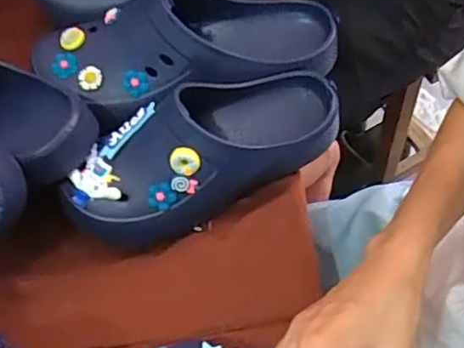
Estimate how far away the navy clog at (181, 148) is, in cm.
50.7
